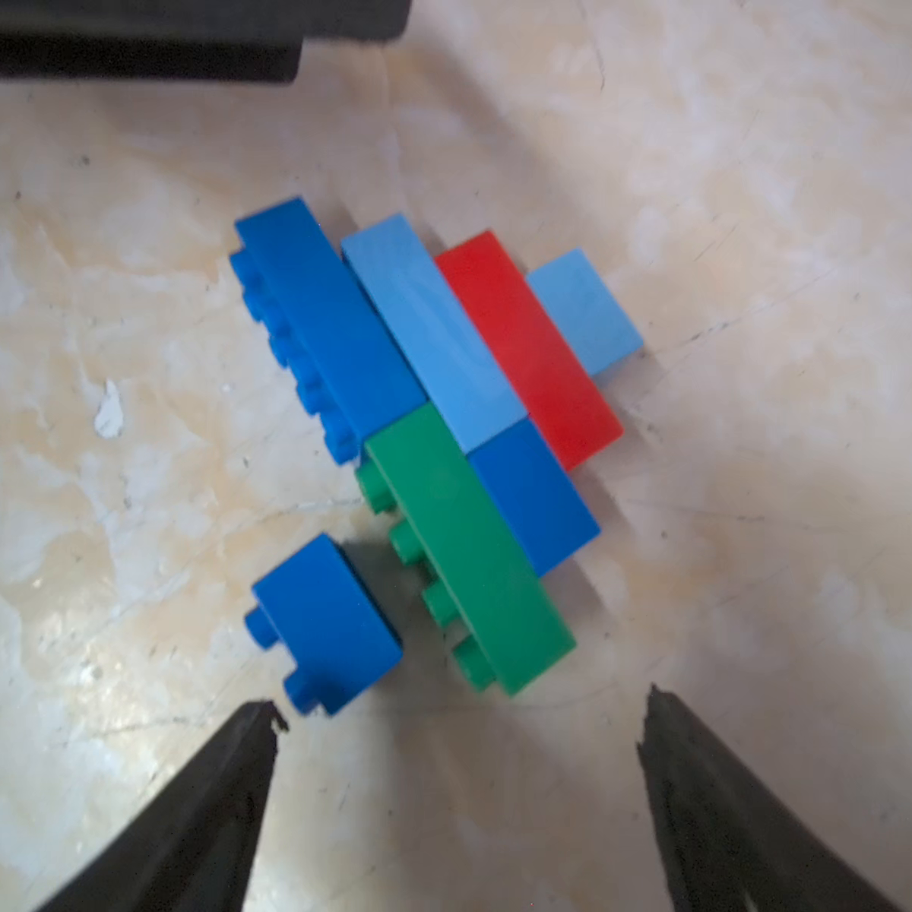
[request] To put the heart at the green strip, which way in the frame must it move? Answer with up or down.
[reply] down
[request] Would a 3 in forward shift leave the gripper's fingertips short of the green strip? True or false?
[reply] false
[request] Does pushing the gripper 5 in ahead make its fingertips overshoot the heart? True or false?
[reply] true
